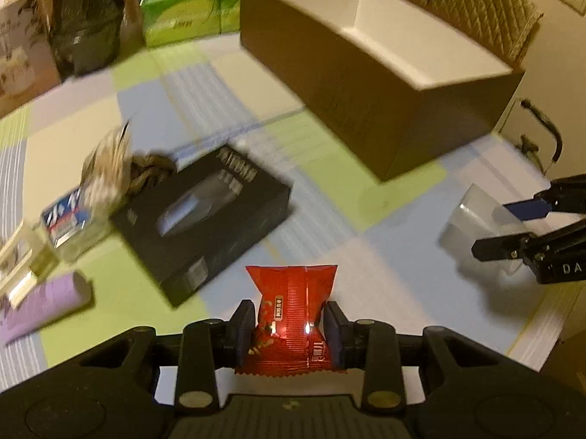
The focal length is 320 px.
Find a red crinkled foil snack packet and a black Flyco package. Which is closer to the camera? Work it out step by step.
Red crinkled foil snack packet: at (288, 343), depth ~ 13.3 cm
Black Flyco package: at (187, 226), depth ~ 21.4 cm
Compare the depths: 13.3 < 21.4
Answer: red crinkled foil snack packet
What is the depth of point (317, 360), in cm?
13.0
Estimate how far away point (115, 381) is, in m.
0.06
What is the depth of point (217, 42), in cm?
44.6
